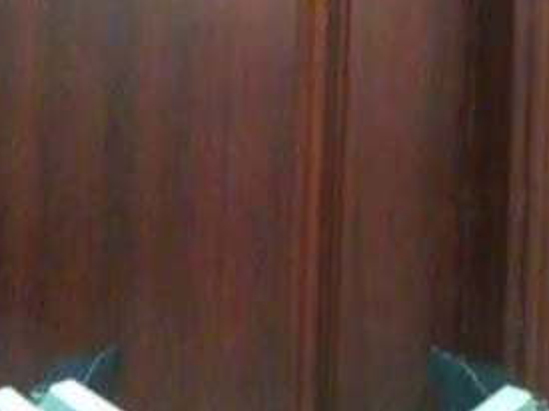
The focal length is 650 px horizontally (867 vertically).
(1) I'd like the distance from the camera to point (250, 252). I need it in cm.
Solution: 61.2
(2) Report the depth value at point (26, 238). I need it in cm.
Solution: 60.1
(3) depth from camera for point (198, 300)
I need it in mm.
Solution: 612
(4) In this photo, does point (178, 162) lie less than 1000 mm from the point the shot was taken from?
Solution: Yes.
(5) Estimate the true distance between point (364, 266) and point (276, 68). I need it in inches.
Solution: 6.4
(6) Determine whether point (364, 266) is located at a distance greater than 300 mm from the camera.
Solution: Yes.
